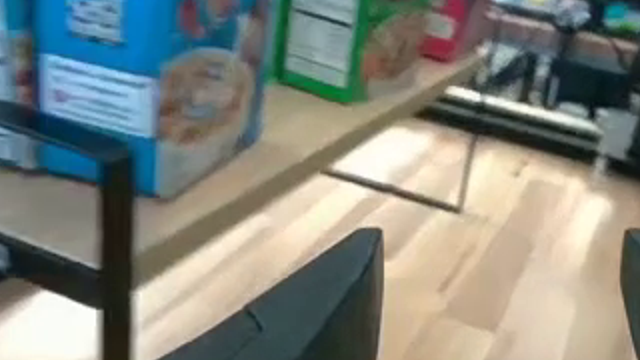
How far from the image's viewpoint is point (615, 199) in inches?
24.52

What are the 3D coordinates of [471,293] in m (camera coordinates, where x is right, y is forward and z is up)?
(0.107, 0.449, -0.080)

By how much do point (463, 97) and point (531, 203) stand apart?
0.946ft

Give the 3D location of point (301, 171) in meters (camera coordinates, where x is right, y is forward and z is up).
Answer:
(-0.006, 0.259, 0.004)

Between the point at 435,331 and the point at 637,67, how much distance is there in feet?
1.422

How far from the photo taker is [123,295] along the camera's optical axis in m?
0.179

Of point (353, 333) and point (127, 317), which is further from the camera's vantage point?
point (127, 317)

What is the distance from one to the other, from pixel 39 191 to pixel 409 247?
1.089 feet

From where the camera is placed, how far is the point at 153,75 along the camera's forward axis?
19.1cm

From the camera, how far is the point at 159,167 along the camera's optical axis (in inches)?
8.01

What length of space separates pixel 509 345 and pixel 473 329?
2.6 cm

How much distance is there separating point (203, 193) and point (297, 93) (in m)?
0.124

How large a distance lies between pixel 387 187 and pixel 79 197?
0.416 m

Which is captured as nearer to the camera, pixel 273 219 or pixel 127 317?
pixel 127 317

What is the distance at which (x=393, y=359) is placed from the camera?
382 millimetres

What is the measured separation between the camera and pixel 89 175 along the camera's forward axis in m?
0.216

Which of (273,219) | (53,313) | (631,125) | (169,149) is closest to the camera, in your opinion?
(169,149)

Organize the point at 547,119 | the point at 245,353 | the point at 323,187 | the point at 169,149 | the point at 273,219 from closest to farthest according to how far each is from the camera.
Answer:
1. the point at 245,353
2. the point at 169,149
3. the point at 273,219
4. the point at 323,187
5. the point at 547,119

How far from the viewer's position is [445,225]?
539mm

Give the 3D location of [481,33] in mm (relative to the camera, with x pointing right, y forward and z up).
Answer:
(122, 477, 112)

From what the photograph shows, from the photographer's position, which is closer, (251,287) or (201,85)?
(201,85)

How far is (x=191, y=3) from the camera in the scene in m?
0.195

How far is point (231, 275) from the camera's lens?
452 mm
